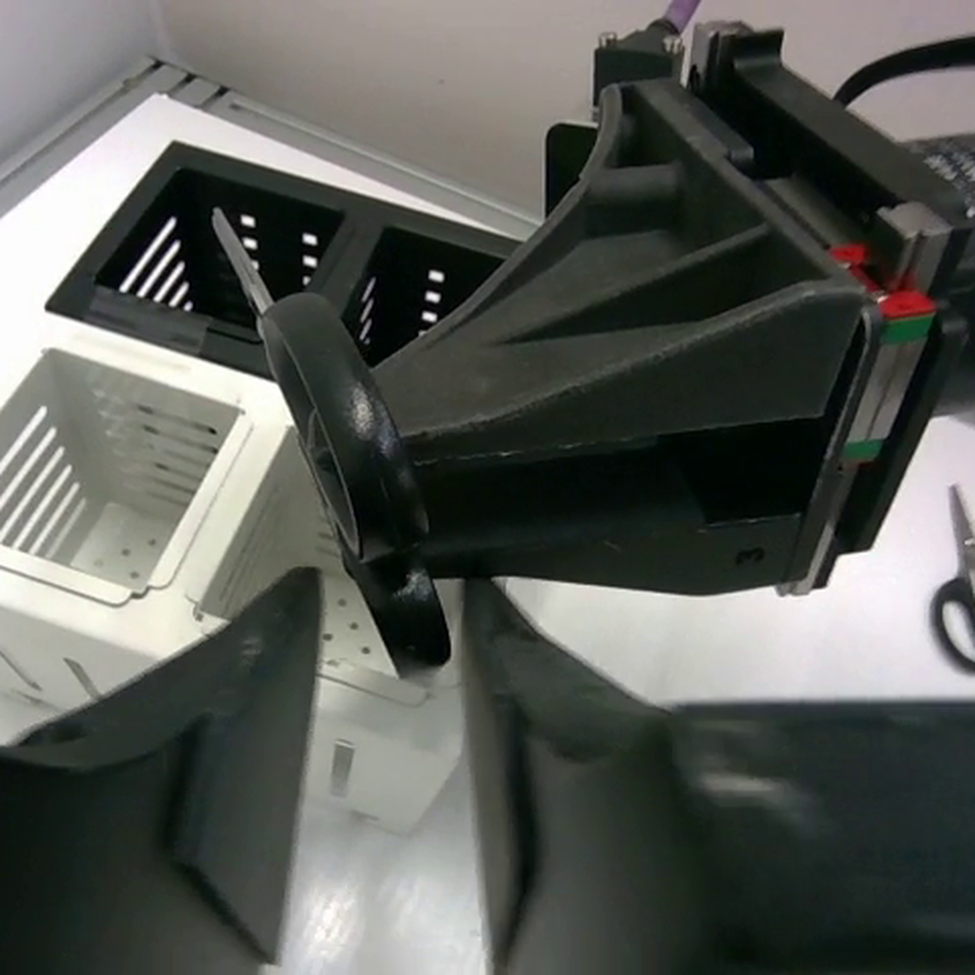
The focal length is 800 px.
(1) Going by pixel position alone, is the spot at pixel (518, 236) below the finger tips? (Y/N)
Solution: N.
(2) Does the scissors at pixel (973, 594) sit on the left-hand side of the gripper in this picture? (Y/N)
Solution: N.
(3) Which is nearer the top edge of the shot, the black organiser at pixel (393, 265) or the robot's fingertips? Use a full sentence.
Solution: The black organiser at pixel (393, 265) is closer to the top edge than the robot's fingertips.
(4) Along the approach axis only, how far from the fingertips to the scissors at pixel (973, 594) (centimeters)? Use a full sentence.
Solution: The forward offset of the scissors at pixel (973, 594) from the gripper's fingertips along the gripper's pointing direction is 14.2 cm.
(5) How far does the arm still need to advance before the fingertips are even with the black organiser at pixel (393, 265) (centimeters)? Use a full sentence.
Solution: In the gripper's forward direction, the gap from the tips to the black organiser at pixel (393, 265) measures 21.1 cm.
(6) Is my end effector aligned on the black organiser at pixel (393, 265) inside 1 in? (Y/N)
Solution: N.
